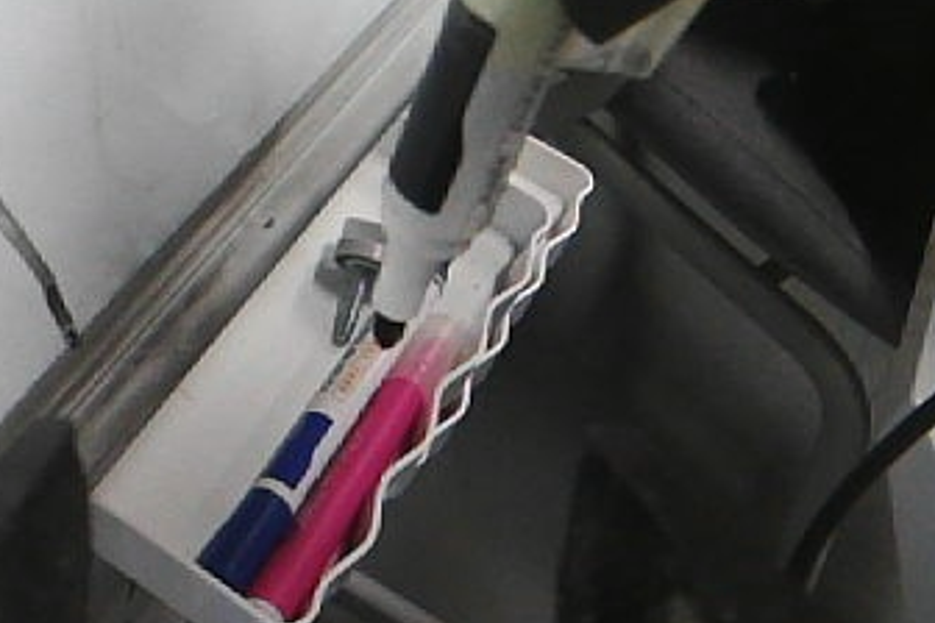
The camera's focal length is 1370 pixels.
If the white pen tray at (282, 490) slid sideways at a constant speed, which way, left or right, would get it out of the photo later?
right
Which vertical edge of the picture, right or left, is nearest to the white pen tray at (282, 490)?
left
